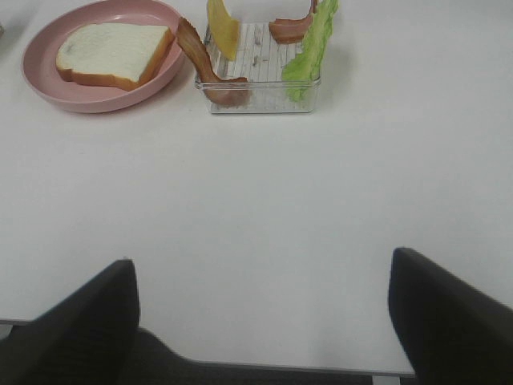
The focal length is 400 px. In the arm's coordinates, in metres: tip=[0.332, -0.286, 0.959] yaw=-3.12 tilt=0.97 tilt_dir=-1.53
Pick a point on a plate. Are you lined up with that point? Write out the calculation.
Plate: at (68, 95)
Where the gripper would land if it went straight down: below the image
Error right in the image ≈ -0.219 m
Error up in the image ≈ 0.310 m
Image right, in the arm's axes = (cos(yaw), sin(yaw)) = (cos(-3.12), sin(-3.12)) = (-1.000, -0.022)
Image up, in the arm's axes = (-sin(yaw), cos(yaw)) = (0.022, -1.000)
Move = error right × image right + error up × image up = -0.219 × (-1.000, -0.022) + 0.310 × (0.022, -1.000) = (0.226, -0.305) m
New position = tip + move = (0.332, -0.286) + (0.226, -0.305) = (0.558, -0.591) m
Distance to move = √(0.226² + (-0.305)²) = 0.380 m
Lined up (within 0.02 m)? 0.380 ≥ 0.02, so no
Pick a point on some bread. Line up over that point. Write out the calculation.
Bread: at (120, 55)
Where the gripper would land if it went straight down: below the image
Error right in the image ≈ -0.161 m
Error up in the image ≈ 0.357 m
Image right, in the arm's axes = (cos(yaw), sin(yaw)) = (cos(-3.12), sin(-3.12)) = (-1.000, -0.022)
Image up, in the arm's axes = (-sin(yaw), cos(yaw)) = (0.022, -1.000)
Move = error right × image right + error up × image up = -0.161 × (-1.000, -0.022) + 0.357 × (0.022, -1.000) = (0.169, -0.353) m
New position = tip + move = (0.332, -0.286) + (0.169, -0.353) = (0.501, -0.639) m
Distance to move = √(0.169² + (-0.353)²) = 0.391 m
Lined up already (within 0.02 m)? 0.391 ≥ 0.02, so no
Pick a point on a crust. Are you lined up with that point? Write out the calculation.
Crust: at (86, 79)
Where the gripper would land if it went straight down: below the image
Error right in the image ≈ -0.199 m
Error up in the image ≈ 0.326 m
Image right, in the arm's axes = (cos(yaw), sin(yaw)) = (cos(-3.12), sin(-3.12)) = (-1.000, -0.022)
Image up, in the arm's axes = (-sin(yaw), cos(yaw)) = (0.022, -1.000)
Move = error right × image right + error up × image up = -0.199 × (-1.000, -0.022) + 0.326 × (0.022, -1.000) = (0.206, -0.322) m
New position = tip + move = (0.332, -0.286) + (0.206, -0.322) = (0.538, -0.608) m
Distance to move = √(0.206² + (-0.322)²) = 0.382 m
Lined up (within 0.02 m)? 0.382 ≥ 0.02, so no
